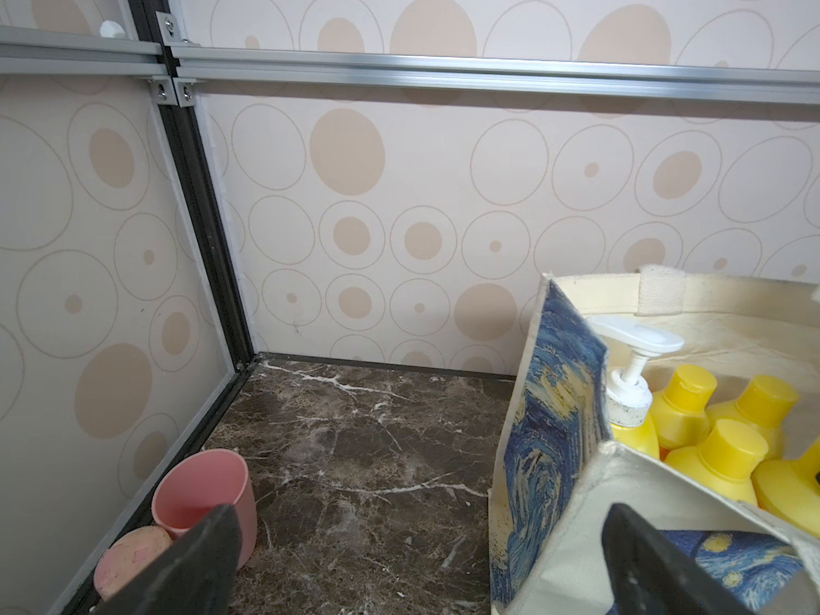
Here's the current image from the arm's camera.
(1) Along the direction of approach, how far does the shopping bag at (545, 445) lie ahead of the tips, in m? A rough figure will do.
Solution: Approx. 0.15m
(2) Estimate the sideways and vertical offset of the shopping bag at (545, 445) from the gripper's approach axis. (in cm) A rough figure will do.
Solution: Right by 10cm and down by 12cm
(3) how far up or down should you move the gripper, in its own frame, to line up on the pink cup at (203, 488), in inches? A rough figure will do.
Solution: Down by 9in
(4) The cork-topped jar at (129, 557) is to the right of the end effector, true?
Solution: No
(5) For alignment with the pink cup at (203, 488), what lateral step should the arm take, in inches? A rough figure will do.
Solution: Left by 9in
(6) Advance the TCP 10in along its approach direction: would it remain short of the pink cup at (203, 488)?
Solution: No
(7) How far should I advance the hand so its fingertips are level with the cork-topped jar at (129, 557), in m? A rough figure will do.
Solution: Approx. 0.11m
